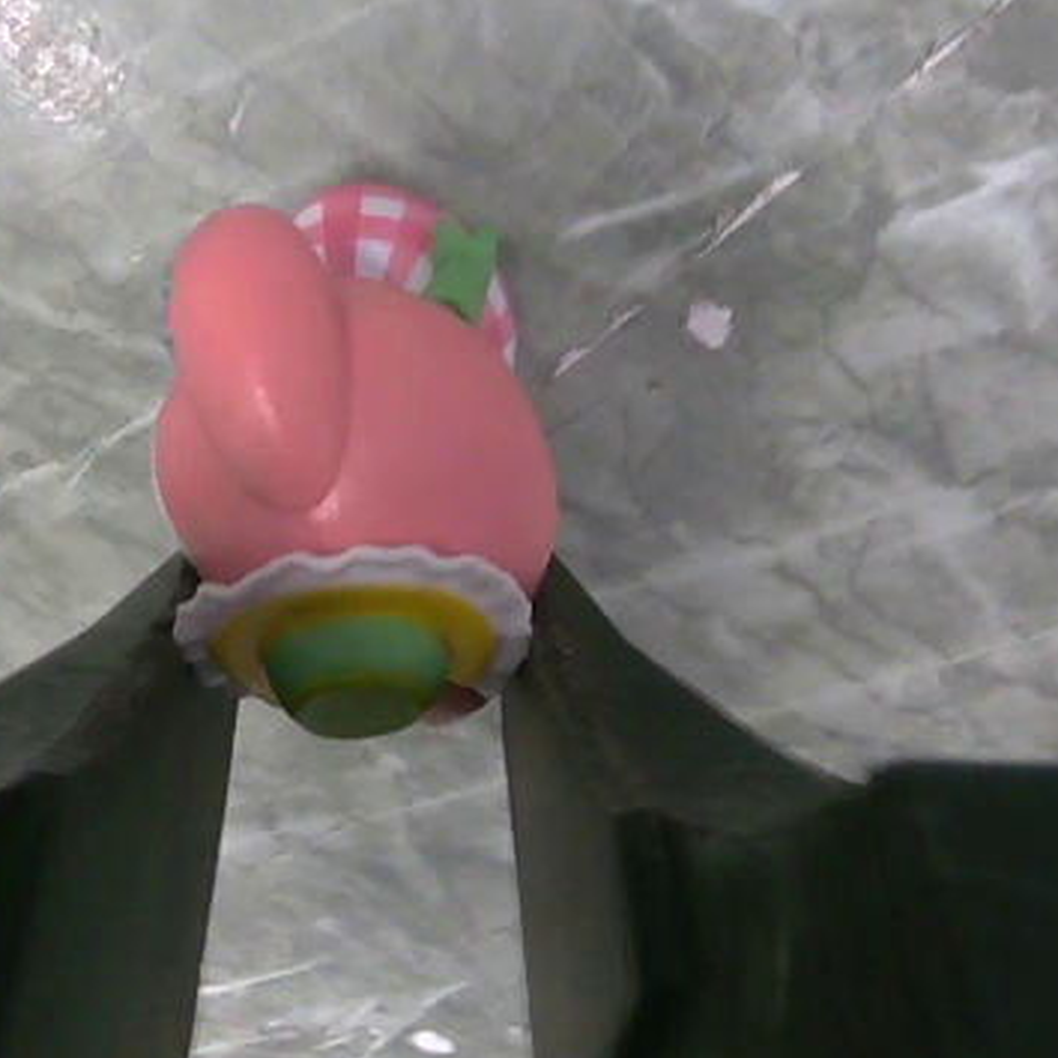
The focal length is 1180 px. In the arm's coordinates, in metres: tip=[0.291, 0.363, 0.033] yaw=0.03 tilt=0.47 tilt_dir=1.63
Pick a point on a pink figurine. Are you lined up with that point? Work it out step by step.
Pink figurine: pixel (351, 452)
Going straight down, the gripper lands at: (369, 564)
Offset right in the image ≈ 0.001 m
Offset up in the image ≈ 0.033 m
Image right, in the arm's axes = (cos(yaw), sin(yaw)) = (cos(0.03), sin(0.03)) = (1.000, 0.030)
Image up, in the arm's axes = (-sin(yaw), cos(yaw)) = (-0.030, 1.000)
Move = offset right × image right + offset up × image up = 0.001 × (1.000, 0.030) + 0.033 × (-0.030, 1.000) = (0.000, 0.033) m
Target = tip + move = (0.291, 0.363) + (0.000, 0.033) = (0.291, 0.396) m
Distance to move = √(0.000² + 0.033²) = 0.033 m
Lined up (within 0.02 m)? 0.033 ≥ 0.02, so no
